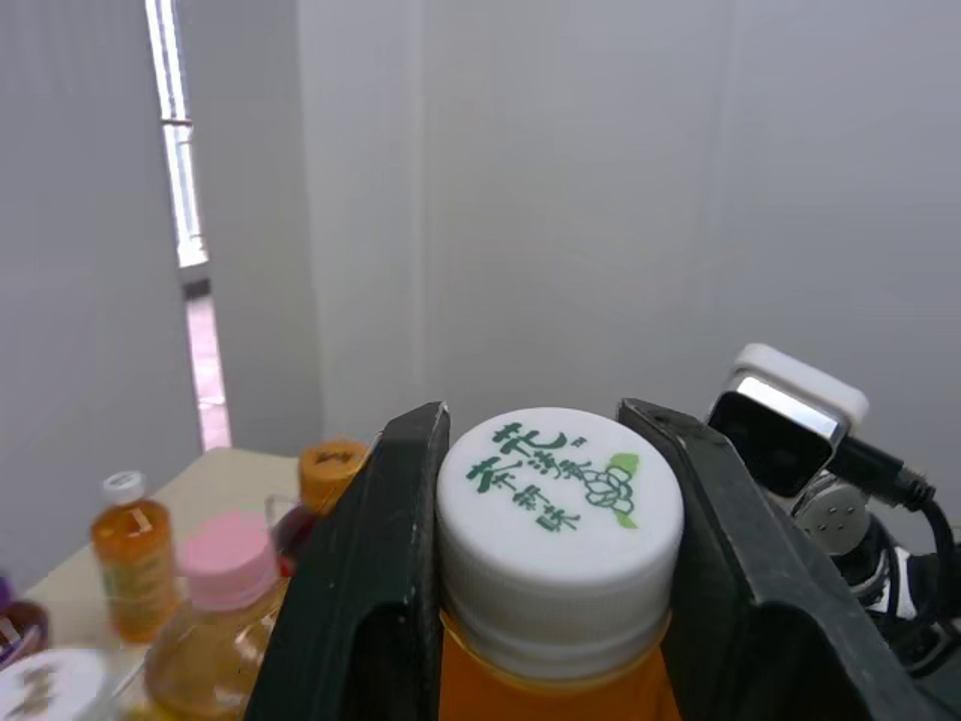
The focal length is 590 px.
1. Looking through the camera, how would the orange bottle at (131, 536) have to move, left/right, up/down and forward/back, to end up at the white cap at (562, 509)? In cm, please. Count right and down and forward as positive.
30.2, -12.6, -41.2
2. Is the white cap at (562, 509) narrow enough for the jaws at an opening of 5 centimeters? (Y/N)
Y
